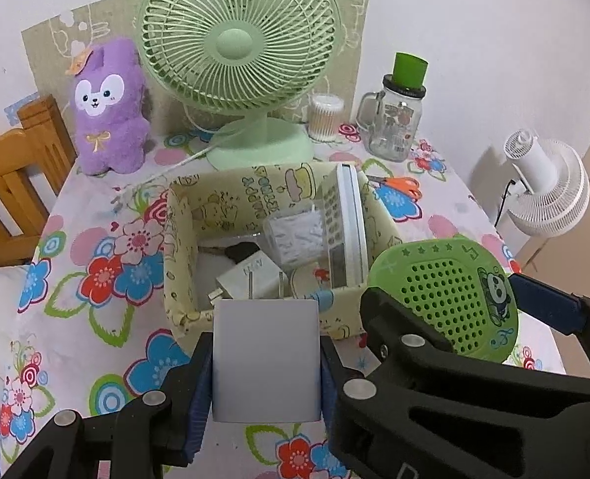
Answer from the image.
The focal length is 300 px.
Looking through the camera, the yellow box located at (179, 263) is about 23.1 cm away.
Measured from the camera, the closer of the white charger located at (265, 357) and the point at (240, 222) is the white charger located at (265, 357).
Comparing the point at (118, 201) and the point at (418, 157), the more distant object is the point at (418, 157).
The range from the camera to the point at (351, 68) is 50.3 cm.
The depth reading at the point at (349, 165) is 27.4 cm.
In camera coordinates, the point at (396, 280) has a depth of 13.1 cm.
